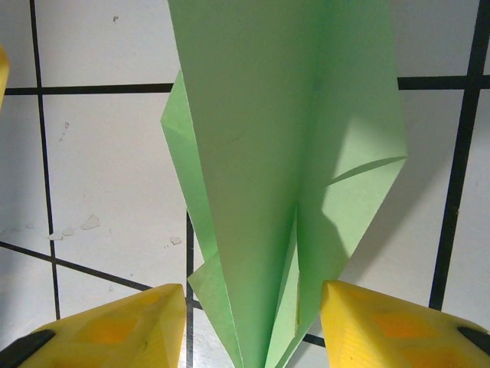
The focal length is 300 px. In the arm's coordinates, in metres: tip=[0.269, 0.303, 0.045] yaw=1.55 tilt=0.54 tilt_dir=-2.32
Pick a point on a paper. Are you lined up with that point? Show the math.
Paper: pixel (283, 124)
Spot straight below the gripper: (265, 284)
Offset right in the picture ≈ 0.008 m
Offset up in the picture ≈ 0.052 m
Picture right, in the arm's axes = (cos(yaw), sin(yaw)) = (cos(1.55), sin(1.55)) = (0.021, 1.000)
Picture up, in the arm's axes = (-sin(yaw), cos(yaw)) = (-1.000, 0.021)
Move = offset right × picture right + offset up × picture up = 0.008 × (0.021, 1.000) + 0.052 × (-1.000, 0.021) = (-0.052, 0.009) m
New position = tip + move = (0.269, 0.303) + (-0.052, 0.009) = (0.217, 0.312) m
Distance to move = √((-0.052)² + 0.009²) = 0.053 m
Lined up (within 0.02 m)? 0.053 ≥ 0.02, so no
